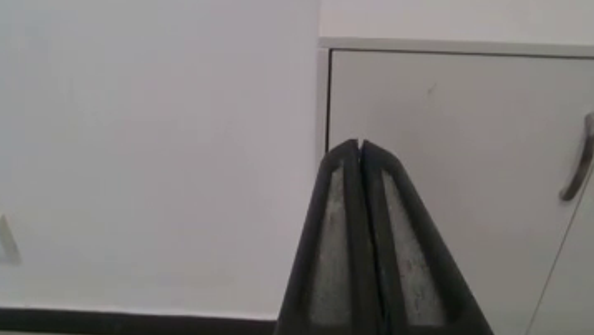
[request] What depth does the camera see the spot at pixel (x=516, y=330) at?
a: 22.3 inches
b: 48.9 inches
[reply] a
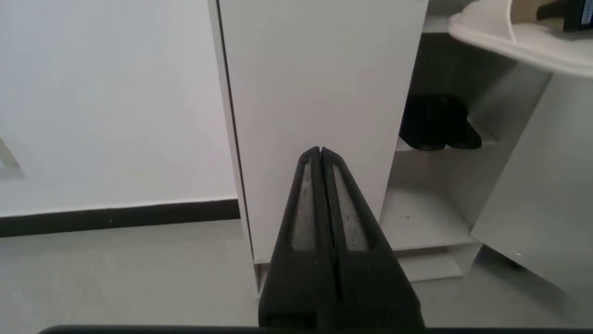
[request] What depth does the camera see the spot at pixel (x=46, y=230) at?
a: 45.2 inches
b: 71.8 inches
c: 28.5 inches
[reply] c
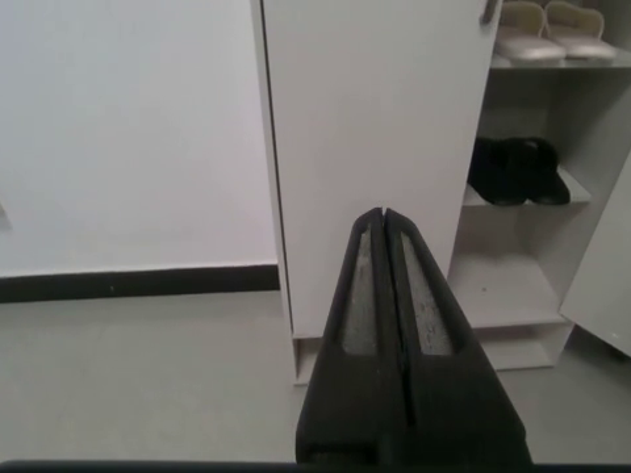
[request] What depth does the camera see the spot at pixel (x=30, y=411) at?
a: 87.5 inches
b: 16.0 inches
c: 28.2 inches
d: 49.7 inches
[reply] c
